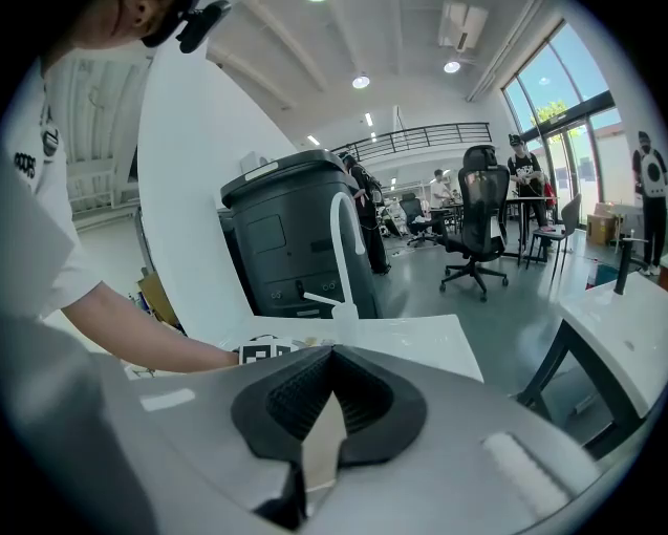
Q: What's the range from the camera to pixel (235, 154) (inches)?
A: approximately 59.5 inches
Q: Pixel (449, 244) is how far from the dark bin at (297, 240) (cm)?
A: approximately 130.8 centimeters
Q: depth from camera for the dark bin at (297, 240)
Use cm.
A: approximately 55.7 centimeters
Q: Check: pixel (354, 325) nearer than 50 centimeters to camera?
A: yes
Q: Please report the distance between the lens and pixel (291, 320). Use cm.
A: approximately 50.2 centimeters
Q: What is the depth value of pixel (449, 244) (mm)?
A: approximately 1198 millimeters
